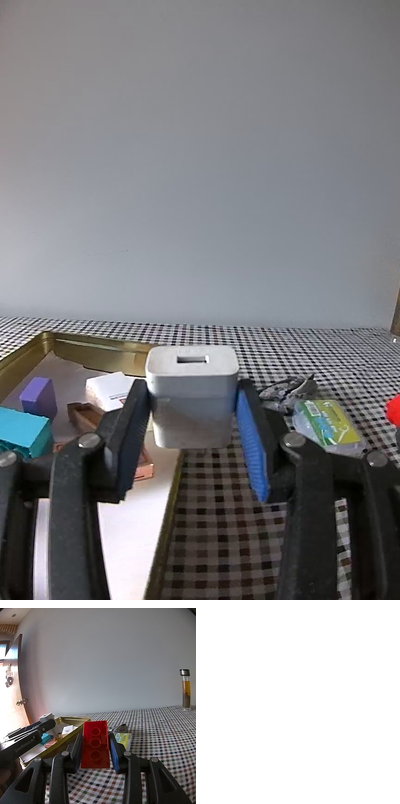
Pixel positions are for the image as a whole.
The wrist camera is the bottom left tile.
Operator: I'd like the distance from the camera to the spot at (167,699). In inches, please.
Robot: The depth is 17.0 inches.
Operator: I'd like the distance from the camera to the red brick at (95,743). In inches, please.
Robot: The depth is 4.0 inches.
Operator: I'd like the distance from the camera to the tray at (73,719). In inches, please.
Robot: The depth is 16.0 inches.
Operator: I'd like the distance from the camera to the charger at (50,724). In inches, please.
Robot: The depth is 6.3 inches.
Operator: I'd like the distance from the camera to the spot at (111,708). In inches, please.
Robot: The depth is 22.4 inches.
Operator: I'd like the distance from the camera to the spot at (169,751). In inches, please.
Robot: The depth is 6.1 inches.
